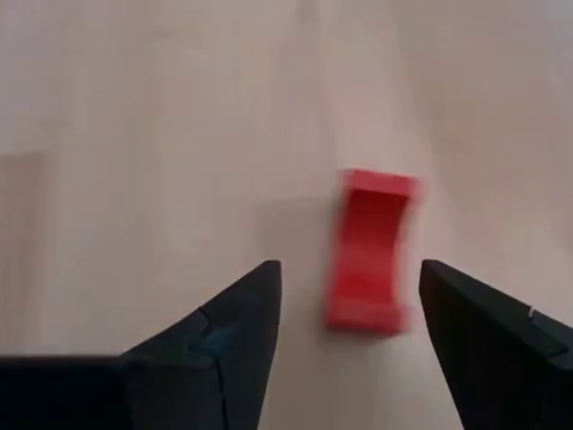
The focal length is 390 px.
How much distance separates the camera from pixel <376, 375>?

154 mm

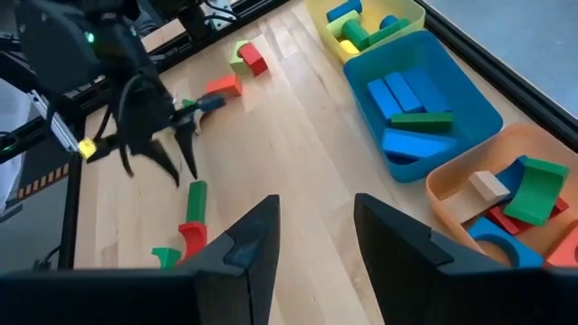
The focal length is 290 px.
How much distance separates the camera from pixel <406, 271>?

70 mm

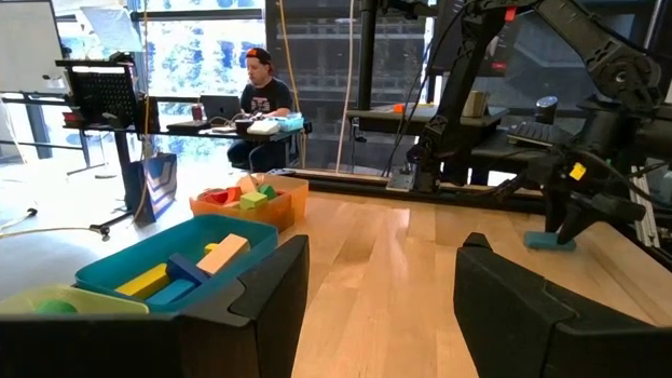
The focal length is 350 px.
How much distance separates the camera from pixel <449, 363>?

317 mm

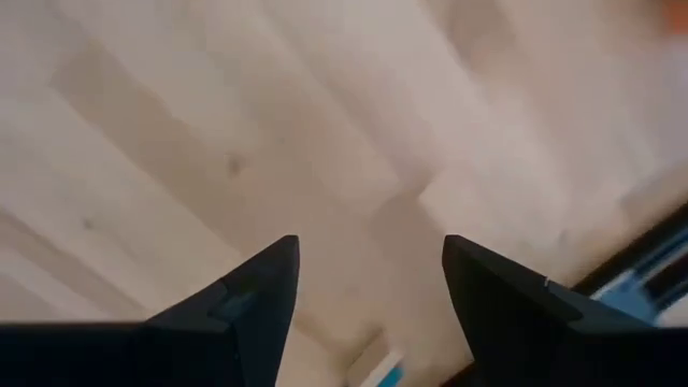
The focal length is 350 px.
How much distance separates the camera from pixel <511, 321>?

78 mm

